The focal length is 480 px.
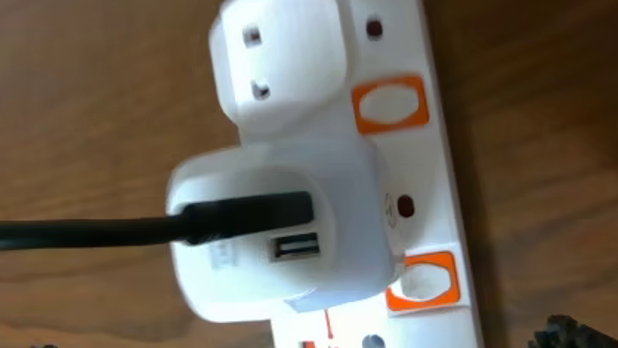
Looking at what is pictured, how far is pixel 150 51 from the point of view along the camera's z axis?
0.702ft

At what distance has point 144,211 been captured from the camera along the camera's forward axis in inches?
8.52

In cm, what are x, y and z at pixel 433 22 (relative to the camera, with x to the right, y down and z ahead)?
(4.2, -5.1, 16.7)

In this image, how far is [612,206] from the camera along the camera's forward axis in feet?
0.49

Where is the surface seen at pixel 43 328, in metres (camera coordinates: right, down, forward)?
(-0.144, 0.083, 0.246)

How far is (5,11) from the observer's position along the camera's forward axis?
0.25 metres

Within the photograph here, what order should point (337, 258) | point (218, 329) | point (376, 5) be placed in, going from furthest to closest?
point (218, 329), point (376, 5), point (337, 258)

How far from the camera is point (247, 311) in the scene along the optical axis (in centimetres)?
13.4

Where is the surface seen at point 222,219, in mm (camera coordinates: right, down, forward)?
(-17, 9, 93)

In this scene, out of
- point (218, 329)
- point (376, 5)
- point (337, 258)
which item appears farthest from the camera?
point (218, 329)

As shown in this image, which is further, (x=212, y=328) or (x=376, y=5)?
(x=212, y=328)

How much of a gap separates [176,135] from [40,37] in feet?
0.34

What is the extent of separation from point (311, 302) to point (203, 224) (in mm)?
50

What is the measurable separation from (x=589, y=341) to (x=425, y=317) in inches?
2.68

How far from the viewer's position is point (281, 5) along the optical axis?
15.7cm

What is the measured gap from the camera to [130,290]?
22.0cm

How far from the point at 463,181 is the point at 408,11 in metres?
0.06

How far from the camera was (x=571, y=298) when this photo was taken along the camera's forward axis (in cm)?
15.3

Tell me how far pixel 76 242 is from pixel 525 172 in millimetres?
134

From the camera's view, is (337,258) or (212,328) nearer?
(337,258)

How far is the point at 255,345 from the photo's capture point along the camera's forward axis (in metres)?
0.20

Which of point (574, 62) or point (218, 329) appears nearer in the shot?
point (574, 62)

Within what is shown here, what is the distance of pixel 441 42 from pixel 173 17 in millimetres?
114
